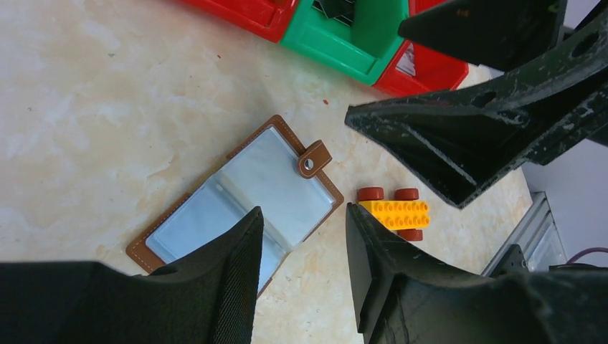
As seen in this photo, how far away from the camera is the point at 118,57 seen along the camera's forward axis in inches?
8.93

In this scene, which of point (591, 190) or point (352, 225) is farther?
point (591, 190)

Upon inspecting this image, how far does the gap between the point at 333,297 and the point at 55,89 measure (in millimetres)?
283

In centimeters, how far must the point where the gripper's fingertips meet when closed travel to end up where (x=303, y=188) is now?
12.4

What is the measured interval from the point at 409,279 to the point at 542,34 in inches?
7.42

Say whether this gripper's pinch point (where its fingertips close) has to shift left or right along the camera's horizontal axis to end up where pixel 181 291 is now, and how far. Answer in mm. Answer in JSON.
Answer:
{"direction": "left", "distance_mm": 20}

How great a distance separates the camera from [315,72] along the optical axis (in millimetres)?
340

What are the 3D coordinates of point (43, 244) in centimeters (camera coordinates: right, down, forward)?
(-16.2, 4.4, 18.6)

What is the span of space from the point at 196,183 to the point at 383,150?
0.233 meters

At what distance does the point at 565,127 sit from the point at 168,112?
24.3 cm

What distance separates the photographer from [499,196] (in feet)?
1.836

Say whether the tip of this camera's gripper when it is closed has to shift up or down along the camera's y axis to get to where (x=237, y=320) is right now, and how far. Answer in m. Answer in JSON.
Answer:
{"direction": "down", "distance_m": 0.024}

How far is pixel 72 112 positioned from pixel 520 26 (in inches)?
11.51

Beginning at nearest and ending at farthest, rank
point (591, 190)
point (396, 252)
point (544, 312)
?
point (544, 312) < point (396, 252) < point (591, 190)

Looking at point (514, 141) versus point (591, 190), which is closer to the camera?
point (514, 141)

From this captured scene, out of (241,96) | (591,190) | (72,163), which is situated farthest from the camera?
(591,190)

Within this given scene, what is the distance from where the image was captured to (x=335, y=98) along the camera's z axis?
35.2cm

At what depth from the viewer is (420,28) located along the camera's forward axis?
21.6 centimetres

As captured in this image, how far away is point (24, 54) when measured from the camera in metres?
0.195

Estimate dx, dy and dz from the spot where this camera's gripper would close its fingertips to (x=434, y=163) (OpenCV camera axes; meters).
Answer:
(0.069, -0.024, 0.019)

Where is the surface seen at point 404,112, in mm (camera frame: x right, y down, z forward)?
(47, -29, 152)

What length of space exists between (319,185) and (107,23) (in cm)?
20.7

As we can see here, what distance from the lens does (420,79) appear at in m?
0.432

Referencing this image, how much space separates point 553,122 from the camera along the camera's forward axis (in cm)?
10.6

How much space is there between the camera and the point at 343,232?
0.328 meters

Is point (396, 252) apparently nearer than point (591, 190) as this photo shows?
Yes

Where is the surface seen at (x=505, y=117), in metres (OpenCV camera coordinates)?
(0.076, -0.021, 0.118)
